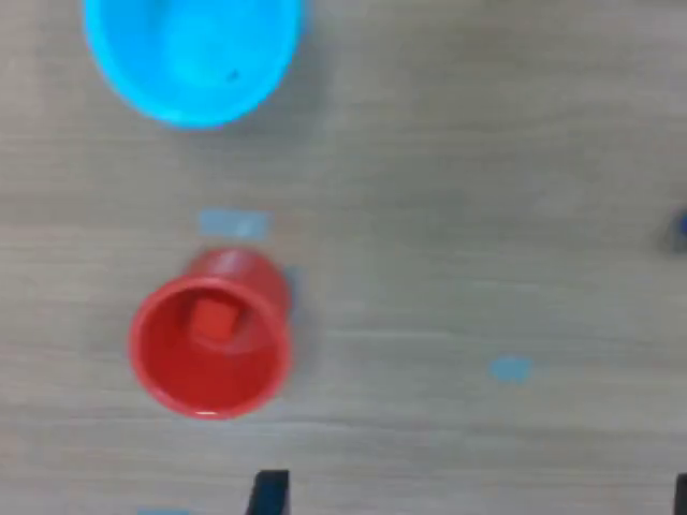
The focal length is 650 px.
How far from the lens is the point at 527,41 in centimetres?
37.4

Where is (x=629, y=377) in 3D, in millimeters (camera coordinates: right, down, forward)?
(200, 82, 462)

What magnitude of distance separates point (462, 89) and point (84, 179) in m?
0.240

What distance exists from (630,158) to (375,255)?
6.54 inches

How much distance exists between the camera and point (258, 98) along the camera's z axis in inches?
12.49

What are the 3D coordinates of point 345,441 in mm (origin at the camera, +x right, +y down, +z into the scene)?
(2, 136, 492)

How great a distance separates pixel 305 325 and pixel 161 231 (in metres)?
0.115

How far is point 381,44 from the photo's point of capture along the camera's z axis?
0.378 meters

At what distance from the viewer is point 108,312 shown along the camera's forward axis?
0.456 m

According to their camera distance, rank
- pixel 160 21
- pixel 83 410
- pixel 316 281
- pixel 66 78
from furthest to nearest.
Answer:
pixel 83 410
pixel 316 281
pixel 66 78
pixel 160 21

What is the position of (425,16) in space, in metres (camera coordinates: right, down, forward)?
(0.047, -0.137, 0.371)

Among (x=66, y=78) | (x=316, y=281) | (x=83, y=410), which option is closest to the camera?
(x=66, y=78)

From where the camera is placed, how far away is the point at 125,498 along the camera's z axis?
1.706 feet

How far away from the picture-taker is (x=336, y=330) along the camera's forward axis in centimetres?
45.5

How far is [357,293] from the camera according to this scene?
0.443 meters

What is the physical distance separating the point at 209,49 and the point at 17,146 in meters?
0.139

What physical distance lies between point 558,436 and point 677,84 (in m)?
0.254

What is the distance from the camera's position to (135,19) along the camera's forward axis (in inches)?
13.51

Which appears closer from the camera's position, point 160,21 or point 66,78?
point 160,21

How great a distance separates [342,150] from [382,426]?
0.210 m

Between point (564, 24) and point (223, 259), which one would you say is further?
point (223, 259)

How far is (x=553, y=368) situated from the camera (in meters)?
0.461

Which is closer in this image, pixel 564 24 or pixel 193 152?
pixel 564 24
